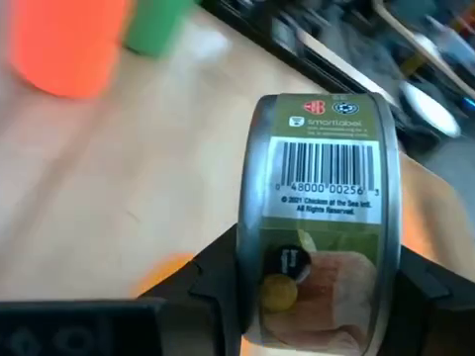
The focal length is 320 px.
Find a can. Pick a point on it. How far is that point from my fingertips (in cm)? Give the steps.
Where the fingertips would meet: pixel (297, 234), depth: about 10.9 cm
Can: pixel (318, 247), depth: about 7.2 cm
Ahead = object depth - fingertip depth = 7.2 - 10.9 = -3.7 cm
Right of the fingertips: about 0.1 cm
Down from the fingertips: about -0.3 cm
Straight-line distance = sqrt(ahead^2 + right^2 + down^2) = sqrt((-3.7)^2 + 0.1^2 + (-0.3)^2) = 3.7 cm
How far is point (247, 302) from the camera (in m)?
0.077
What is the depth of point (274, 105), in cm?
9.0
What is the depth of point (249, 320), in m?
0.079
